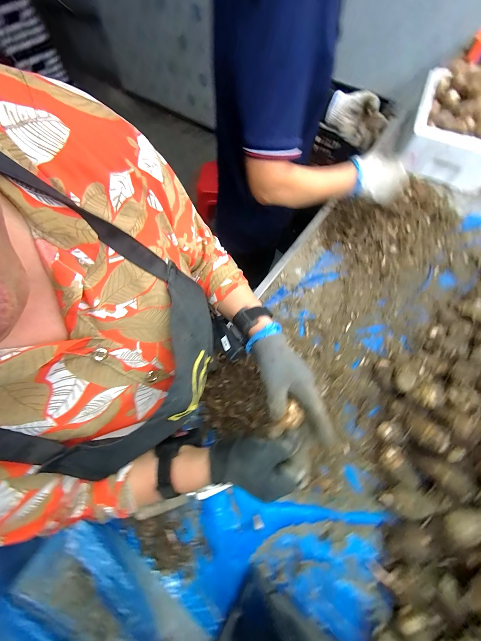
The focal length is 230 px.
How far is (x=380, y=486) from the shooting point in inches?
16.09

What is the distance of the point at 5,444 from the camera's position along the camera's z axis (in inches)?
6.68

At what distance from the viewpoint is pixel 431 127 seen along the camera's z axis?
0.73m

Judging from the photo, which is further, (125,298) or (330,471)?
(330,471)

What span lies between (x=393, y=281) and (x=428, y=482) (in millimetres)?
440

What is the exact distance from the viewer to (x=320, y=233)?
0.68 metres

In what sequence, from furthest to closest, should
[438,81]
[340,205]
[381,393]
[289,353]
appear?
[438,81], [340,205], [381,393], [289,353]

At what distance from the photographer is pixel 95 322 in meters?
0.20

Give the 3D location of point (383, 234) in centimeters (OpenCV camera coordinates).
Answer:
(39.2, -23.6, 63.6)

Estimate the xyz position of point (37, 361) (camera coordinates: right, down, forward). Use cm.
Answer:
(-14.4, 2.9, 16.4)

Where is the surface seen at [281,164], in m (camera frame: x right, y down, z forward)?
(0.077, -0.295, 0.437)

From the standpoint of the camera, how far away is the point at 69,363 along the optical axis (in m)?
0.20

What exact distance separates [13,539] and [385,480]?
52.2 centimetres

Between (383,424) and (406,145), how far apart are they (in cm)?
92.1

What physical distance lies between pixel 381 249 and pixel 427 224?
0.653 ft

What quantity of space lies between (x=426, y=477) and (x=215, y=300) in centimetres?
48.6

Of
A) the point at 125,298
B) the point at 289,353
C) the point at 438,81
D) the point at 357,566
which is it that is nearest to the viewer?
the point at 125,298

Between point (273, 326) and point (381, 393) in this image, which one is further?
point (381, 393)

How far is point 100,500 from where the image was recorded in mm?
279

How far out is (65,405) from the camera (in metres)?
0.20

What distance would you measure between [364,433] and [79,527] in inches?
19.44

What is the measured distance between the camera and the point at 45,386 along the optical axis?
18.7 centimetres

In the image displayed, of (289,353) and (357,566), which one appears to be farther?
(357,566)
